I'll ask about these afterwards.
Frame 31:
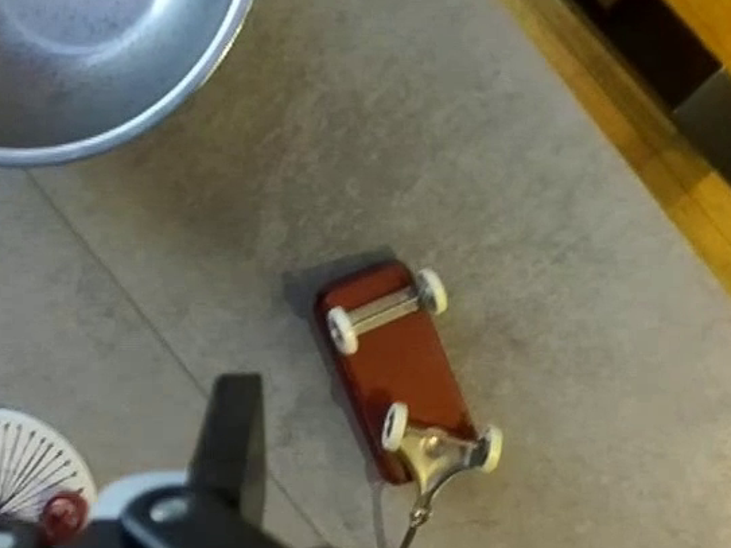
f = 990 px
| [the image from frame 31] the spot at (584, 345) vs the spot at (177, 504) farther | spot at (584, 345) |
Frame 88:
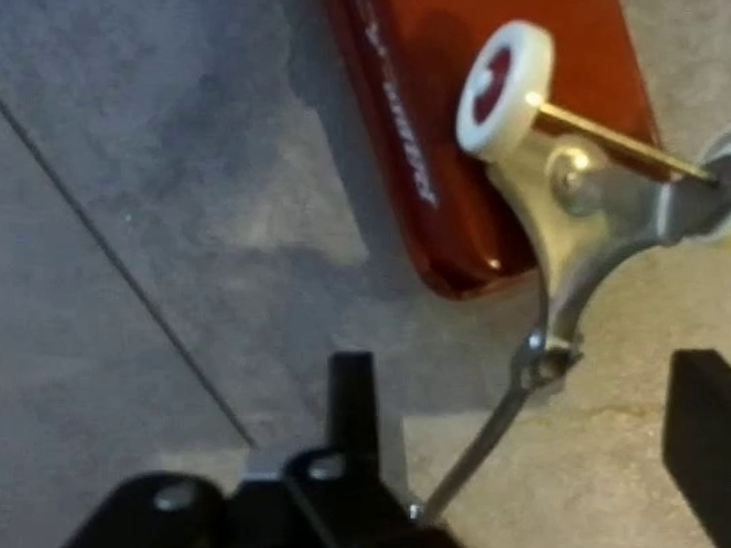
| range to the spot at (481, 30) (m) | 0.164 |
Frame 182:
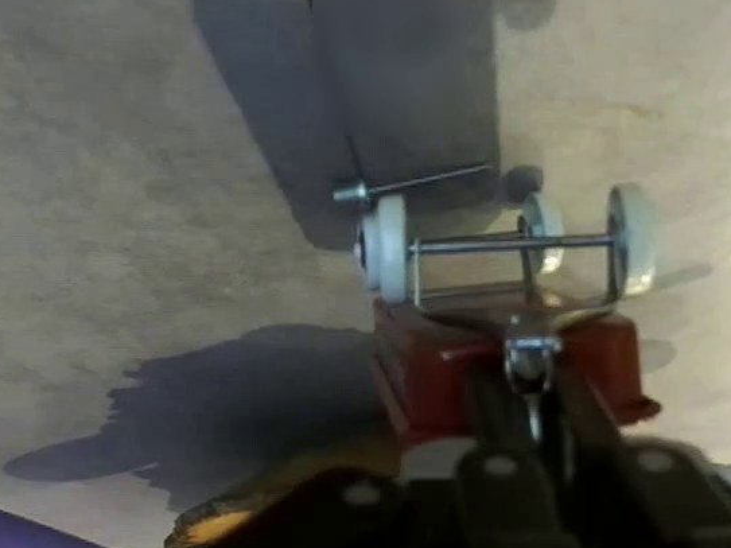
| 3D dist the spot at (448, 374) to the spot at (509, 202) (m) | 0.094 |
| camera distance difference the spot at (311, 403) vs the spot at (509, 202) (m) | 0.132 |
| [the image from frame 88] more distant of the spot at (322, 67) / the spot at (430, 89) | spot at (322, 67) |
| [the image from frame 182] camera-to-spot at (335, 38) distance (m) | 0.188 |
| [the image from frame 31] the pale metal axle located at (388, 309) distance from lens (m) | 0.445 |
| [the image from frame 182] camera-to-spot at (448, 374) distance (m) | 0.175 |
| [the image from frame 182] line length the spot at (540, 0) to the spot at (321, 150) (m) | 0.060 |
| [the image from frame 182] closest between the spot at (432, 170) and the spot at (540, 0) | spot at (540, 0) |
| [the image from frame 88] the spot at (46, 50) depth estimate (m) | 0.181 |
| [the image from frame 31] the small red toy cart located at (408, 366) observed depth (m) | 0.447 |
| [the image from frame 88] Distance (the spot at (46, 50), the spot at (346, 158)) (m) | 0.059 |
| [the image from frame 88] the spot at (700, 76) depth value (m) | 0.197 |
